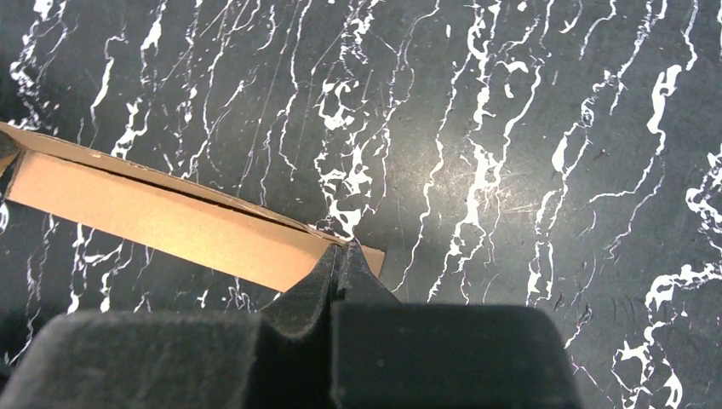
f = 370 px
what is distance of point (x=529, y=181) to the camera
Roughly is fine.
29 centimetres.
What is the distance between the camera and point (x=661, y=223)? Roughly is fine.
27 centimetres.
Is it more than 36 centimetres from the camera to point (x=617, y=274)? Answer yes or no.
No.
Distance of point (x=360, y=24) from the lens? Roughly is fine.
31 centimetres.
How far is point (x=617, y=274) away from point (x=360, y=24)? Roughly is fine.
29 centimetres.
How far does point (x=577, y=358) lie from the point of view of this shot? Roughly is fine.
28 centimetres.
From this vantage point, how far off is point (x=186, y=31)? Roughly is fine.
33 centimetres.
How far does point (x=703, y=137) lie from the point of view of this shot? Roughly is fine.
27 centimetres.
